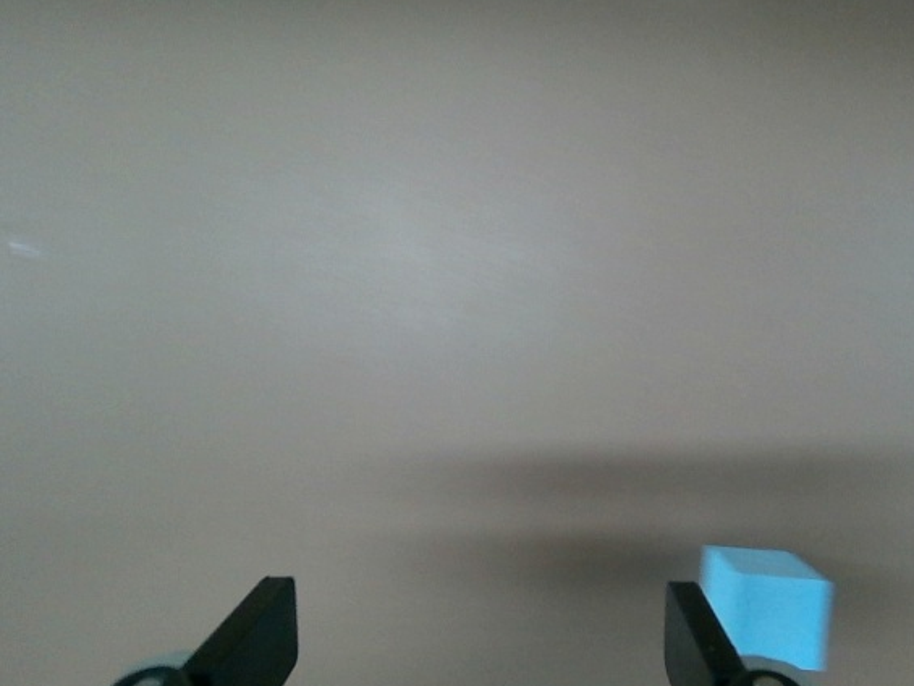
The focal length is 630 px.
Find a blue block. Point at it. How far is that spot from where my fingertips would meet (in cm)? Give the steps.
Where the fingertips would meet: at (483, 591), depth ≈ 16.4 cm
Blue block: at (770, 602), depth ≈ 38.5 cm
Forward = object depth - fingertip depth = 38.5 - 16.4 = 22.1 cm
Right of the fingertips ≈ 16.4 cm
Down from the fingertips ≈ 9.1 cm
Straight-line distance = sqrt(forward^2 + right^2 + down^2) = sqrt(22.1^2 + 16.4^2 + 9.1^2) = 29.0 cm
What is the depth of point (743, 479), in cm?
44.1
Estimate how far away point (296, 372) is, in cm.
43.8
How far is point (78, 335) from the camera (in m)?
0.437
